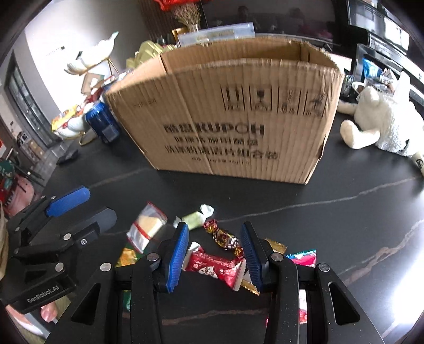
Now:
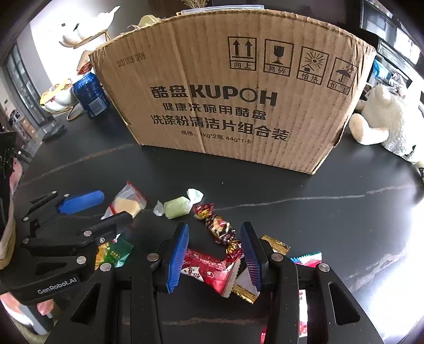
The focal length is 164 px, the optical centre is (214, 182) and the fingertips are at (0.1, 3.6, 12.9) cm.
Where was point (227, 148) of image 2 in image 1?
[231, 169]
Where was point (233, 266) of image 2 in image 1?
[240, 264]
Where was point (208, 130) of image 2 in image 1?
[213, 156]
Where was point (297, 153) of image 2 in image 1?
[288, 168]
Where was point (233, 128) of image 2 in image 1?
[233, 153]
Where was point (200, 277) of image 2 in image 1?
[215, 274]
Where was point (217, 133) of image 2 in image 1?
[221, 158]
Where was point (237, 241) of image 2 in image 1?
[240, 246]
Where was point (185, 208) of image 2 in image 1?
[200, 221]
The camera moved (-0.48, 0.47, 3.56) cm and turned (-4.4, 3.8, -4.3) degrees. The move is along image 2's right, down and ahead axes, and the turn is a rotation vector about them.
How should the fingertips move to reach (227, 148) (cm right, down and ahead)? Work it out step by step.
Same point in image 1: (231, 169)
Lens distortion: small
With the camera's turn undone = (231, 169) rotated by (4.4, -3.8, 4.3) degrees = (222, 157)
Disparity in y = 157 - 148 = 9 px, too small to triangulate
Depth ≈ 16.7 cm
Right of the camera = (x - centre x) × depth / focal length = (227 - 214) × 16.7 / 164 = 1.3 cm
Down from the camera = (y - centre y) × depth / focal length = (148 - 182) × 16.7 / 164 = -3.5 cm
Offset = (right, down, depth) - fingertips = (1.3, -3.5, 16.7) - (0.1, 3.6, 12.9) = (1.2, -7.1, 3.8) cm
Between the fingers? no
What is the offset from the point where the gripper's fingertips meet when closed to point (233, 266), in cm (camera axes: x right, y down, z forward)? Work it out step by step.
Same point in image 1: (240, 264)
Lens distortion: too large to triangulate
Depth ≈ 11.9 cm
Right of the camera ≈ 1.5 cm
Down from the camera ≈ 6.8 cm
Offset = (right, down, depth) - fingertips = (1.5, 6.8, 11.9) - (0.1, 3.6, 12.9) = (1.4, 3.2, -1.0) cm
Between the fingers? no
